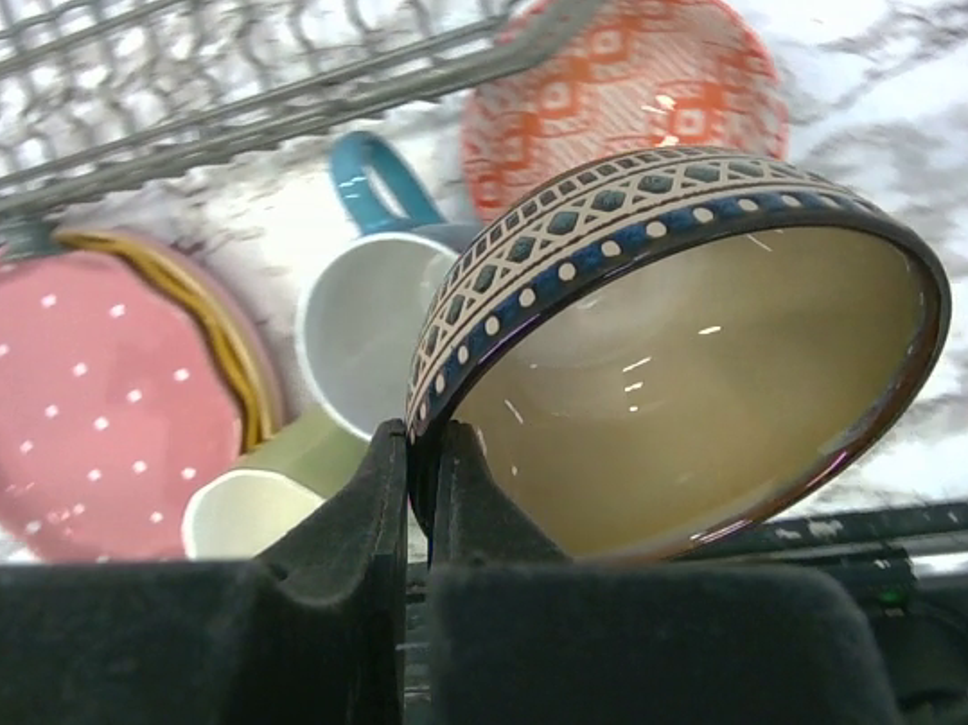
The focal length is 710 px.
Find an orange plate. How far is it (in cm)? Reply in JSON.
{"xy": [667, 70], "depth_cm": 28.5}
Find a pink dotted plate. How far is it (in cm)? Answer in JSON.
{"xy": [88, 411], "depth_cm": 38.0}
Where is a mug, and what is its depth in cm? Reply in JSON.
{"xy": [281, 483], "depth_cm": 27.9}
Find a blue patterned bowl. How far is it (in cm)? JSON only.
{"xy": [686, 331], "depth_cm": 17.8}
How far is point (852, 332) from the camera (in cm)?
15.5
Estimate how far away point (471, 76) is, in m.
0.252
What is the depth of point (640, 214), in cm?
10.8
